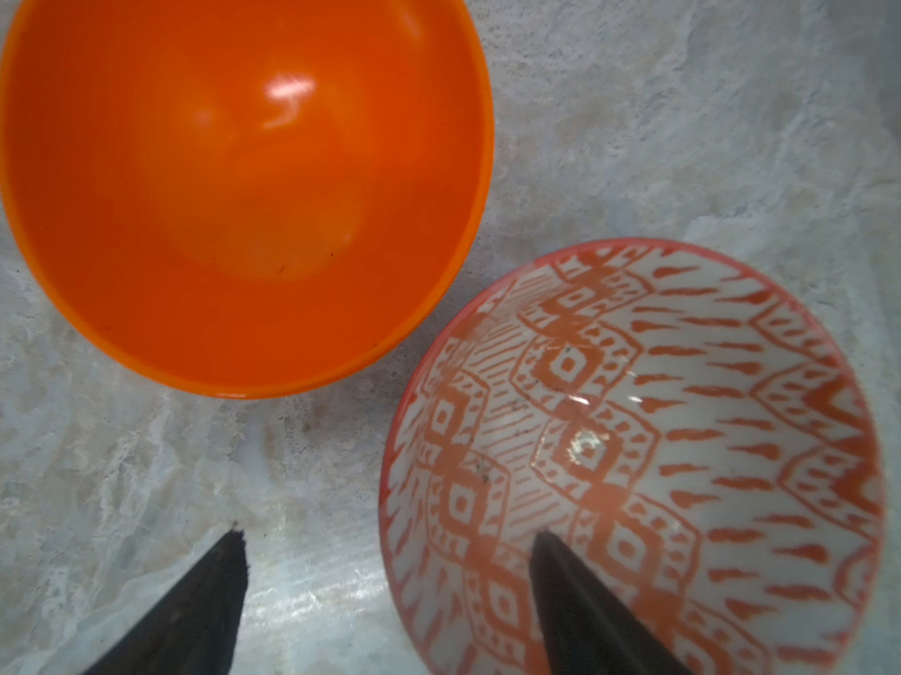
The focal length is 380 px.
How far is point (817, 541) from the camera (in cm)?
9.7
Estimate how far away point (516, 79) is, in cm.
14.4
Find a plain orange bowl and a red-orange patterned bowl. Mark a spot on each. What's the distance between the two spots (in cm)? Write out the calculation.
Plain orange bowl: at (243, 158), depth ≈ 11.7 cm
Red-orange patterned bowl: at (633, 406), depth ≈ 13.1 cm
Gap across the image ≈ 15.0 cm
Depth gap = 13.1 - 11.7 = 1.4 cm
Distance = √(gap across the image² + depth gap²) = √(15.0² + 1.4²) = 15.1 cm
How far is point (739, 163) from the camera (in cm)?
14.6
